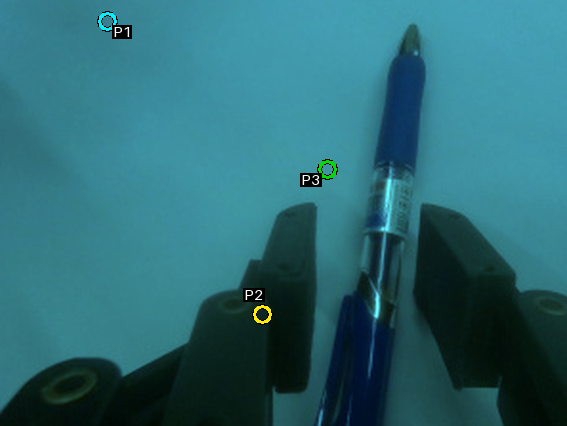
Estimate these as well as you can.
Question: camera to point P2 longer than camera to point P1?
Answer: no

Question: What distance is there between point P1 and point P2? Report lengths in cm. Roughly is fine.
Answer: 15 centimetres

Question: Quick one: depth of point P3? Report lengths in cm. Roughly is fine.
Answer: 13 centimetres

